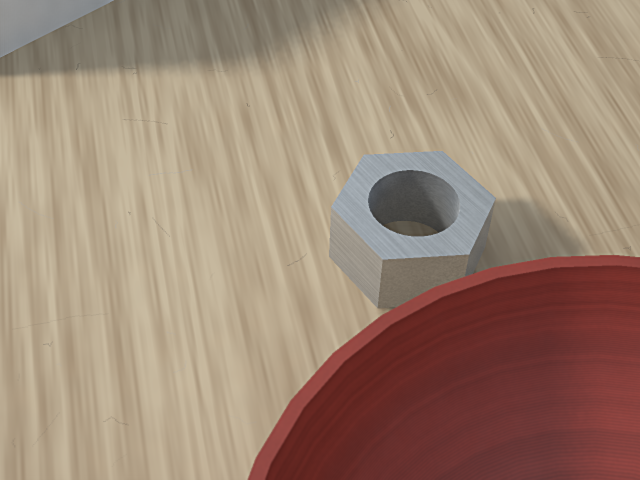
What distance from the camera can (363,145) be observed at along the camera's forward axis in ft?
1.01

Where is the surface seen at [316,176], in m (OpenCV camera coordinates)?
(-0.001, -0.019, 0.300)

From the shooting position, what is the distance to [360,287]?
0.27 meters

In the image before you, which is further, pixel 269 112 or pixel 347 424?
pixel 269 112

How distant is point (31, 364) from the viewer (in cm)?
25.2

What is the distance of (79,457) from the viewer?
23.5cm

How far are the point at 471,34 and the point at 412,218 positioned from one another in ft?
0.31

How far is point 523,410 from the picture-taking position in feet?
0.74

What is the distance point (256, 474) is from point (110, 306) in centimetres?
9.9

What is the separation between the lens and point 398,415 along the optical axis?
0.21 meters

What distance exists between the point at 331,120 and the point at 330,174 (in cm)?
2.4

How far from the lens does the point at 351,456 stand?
0.20 meters

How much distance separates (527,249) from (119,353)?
0.12 m

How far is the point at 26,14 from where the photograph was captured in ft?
1.09

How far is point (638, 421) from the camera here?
227mm

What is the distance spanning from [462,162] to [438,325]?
10.4 cm

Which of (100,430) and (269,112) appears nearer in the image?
(100,430)

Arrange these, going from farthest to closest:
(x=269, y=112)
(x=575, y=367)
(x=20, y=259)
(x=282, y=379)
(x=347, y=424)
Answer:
(x=269, y=112)
(x=20, y=259)
(x=282, y=379)
(x=575, y=367)
(x=347, y=424)

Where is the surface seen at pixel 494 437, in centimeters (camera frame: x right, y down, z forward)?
(3.9, 4.4, 22.4)

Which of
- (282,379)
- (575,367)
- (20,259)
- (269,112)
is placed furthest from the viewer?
(269,112)

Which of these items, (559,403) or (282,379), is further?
(282,379)

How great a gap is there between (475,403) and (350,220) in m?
0.06

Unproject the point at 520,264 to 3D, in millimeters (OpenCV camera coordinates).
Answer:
(43, 5, 215)
